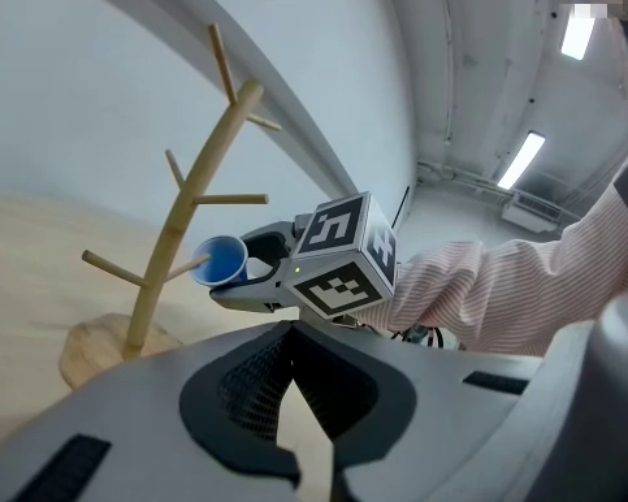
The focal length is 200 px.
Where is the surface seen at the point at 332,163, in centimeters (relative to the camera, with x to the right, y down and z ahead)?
(12.9, -57.6, 121.5)

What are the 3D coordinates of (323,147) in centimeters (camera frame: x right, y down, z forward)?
(6.3, -60.3, 105.2)

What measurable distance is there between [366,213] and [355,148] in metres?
1.311

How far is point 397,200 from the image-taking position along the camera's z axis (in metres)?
2.836

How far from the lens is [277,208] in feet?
3.686

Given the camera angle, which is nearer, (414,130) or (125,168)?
(125,168)

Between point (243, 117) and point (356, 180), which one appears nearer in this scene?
point (243, 117)

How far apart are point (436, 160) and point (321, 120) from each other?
10.034 ft

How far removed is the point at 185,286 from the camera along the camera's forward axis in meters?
0.395

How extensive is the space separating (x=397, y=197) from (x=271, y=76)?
258.1 centimetres

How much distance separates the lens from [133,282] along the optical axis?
0.133 metres

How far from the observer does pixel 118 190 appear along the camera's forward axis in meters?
0.450

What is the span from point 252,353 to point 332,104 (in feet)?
3.716

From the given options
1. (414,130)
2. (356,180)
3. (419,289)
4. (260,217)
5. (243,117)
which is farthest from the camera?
(414,130)

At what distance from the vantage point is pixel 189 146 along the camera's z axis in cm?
57.9

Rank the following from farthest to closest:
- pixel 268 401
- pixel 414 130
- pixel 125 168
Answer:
1. pixel 414 130
2. pixel 125 168
3. pixel 268 401

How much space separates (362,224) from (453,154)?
3.701m

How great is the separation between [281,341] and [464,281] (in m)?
0.176

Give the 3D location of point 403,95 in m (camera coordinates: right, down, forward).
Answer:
(1.014, -1.608, 1.628)

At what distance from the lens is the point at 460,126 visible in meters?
2.079

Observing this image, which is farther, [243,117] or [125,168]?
[125,168]

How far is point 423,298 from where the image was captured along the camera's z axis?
0.185 m

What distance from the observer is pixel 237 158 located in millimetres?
767
